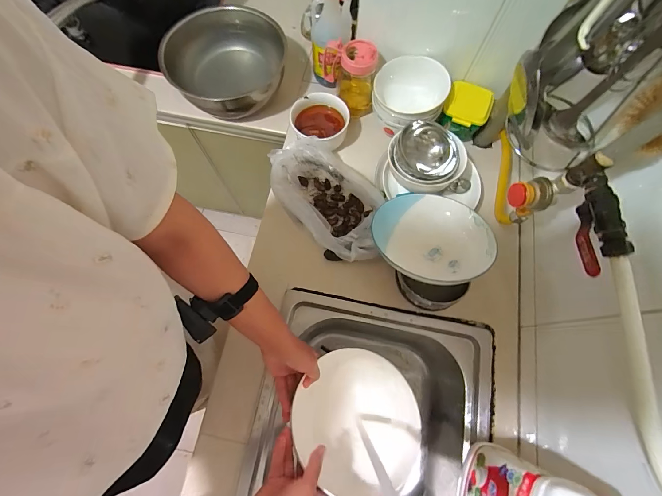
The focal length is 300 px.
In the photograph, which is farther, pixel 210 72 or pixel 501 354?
pixel 210 72

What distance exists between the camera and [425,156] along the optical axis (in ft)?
2.00

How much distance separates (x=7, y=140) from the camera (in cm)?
15.0

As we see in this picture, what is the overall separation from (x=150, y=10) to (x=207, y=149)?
0.39m

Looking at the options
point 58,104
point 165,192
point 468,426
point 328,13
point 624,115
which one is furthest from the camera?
point 328,13

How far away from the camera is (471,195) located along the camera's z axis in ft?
2.12

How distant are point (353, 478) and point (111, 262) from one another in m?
0.47

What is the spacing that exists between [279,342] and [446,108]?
1.874 ft

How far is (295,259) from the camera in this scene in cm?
69.5

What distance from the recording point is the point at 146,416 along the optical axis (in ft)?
1.01

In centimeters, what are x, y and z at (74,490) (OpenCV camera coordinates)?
(-20.2, 19.2, 24.0)

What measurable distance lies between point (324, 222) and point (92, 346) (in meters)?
0.39

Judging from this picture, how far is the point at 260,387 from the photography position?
0.54 meters

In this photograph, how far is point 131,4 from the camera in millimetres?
805

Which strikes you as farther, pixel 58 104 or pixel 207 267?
pixel 207 267

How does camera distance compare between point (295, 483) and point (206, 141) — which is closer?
point (295, 483)

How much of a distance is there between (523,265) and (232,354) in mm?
579

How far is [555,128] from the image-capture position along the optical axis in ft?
1.35

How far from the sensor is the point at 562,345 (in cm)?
47.8

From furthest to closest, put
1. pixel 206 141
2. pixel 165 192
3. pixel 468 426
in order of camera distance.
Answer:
pixel 206 141
pixel 468 426
pixel 165 192

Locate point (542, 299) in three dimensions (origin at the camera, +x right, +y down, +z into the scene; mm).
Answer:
(372, 90, 538)

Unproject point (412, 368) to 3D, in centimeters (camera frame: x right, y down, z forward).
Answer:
(18.9, 28.0, 70.9)

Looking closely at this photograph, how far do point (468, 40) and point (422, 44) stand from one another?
0.12m
